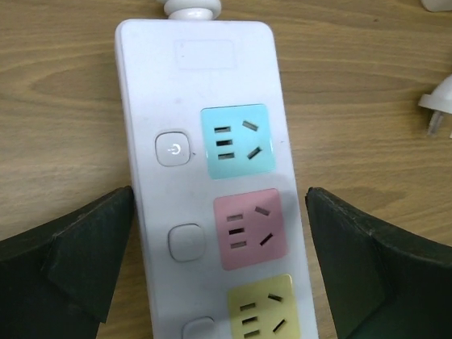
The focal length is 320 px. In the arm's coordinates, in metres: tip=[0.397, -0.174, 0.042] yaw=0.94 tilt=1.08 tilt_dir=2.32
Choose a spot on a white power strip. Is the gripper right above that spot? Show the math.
White power strip: at (215, 202)
Spot straight below the gripper: (220, 193)
Error right in the picture ≈ -0.005 m
Error up in the picture ≈ -0.005 m
Picture right, in the arm's axes = (cos(yaw), sin(yaw)) = (cos(0.94), sin(0.94)) = (0.590, 0.808)
Picture up, in the arm's axes = (-sin(yaw), cos(yaw)) = (-0.808, 0.590)
Move = error right × picture right + error up × picture up = -0.005 × (0.590, 0.808) + (-0.005) × (-0.808, 0.590) = (0.001, -0.007) m
Goal = tip + move = (0.397, -0.174) + (0.001, -0.007) = (0.398, -0.181) m
Length of the move = √(0.001² + (-0.007)²) = 0.007 m
Lined up (within 0.02 m)? 0.007 < 0.02, so yes
